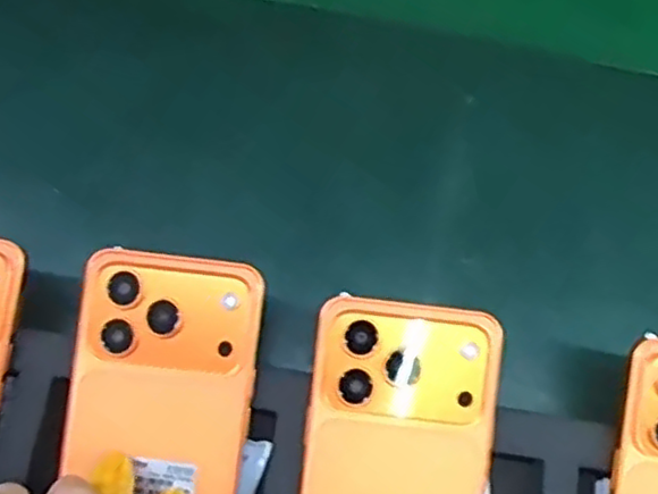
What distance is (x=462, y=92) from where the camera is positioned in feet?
1.334

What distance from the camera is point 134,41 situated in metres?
0.402

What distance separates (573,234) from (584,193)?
2.3 cm

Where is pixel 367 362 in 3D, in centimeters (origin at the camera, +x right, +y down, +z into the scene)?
(1.6, 4.9, 31.5)

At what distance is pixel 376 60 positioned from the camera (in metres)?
0.409

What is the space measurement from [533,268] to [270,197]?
0.138m

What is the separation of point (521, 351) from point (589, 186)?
0.312ft

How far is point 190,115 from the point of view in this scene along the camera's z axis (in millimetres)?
403

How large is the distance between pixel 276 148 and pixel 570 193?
0.154m

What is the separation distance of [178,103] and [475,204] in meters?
0.164

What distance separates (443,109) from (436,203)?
0.172 feet

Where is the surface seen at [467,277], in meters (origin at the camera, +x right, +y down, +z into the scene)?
(0.069, 0.016, 0.381)

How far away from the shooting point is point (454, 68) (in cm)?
40.7

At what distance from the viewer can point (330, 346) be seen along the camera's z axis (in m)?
0.316

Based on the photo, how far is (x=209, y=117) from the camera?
404 millimetres

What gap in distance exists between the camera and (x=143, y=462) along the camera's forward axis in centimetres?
31.3

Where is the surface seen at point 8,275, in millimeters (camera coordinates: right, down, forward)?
(-138, 12, 322)

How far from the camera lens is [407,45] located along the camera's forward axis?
41.0 centimetres
